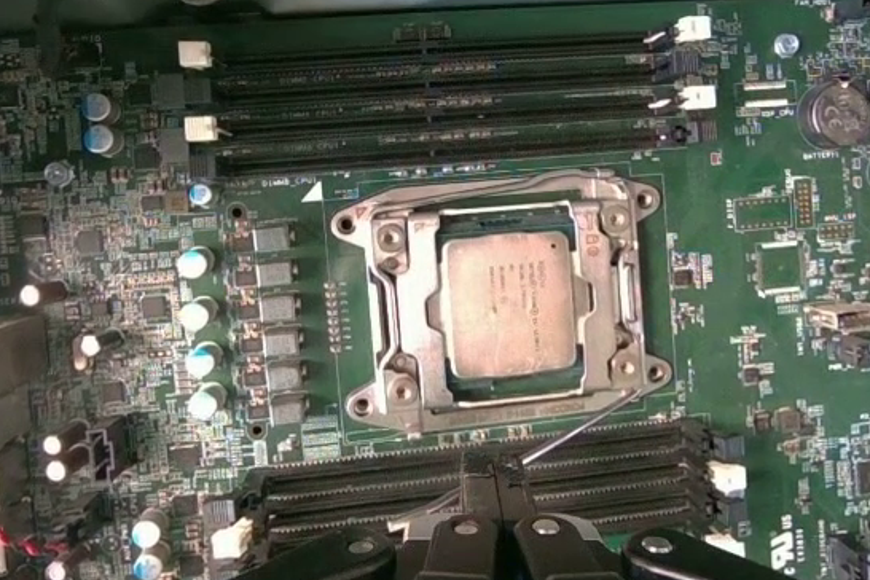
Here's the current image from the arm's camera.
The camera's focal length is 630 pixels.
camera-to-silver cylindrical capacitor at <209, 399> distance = 0.180 metres
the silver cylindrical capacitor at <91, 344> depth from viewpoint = 0.173 metres
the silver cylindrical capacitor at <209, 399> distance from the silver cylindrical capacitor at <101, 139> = 0.080 metres
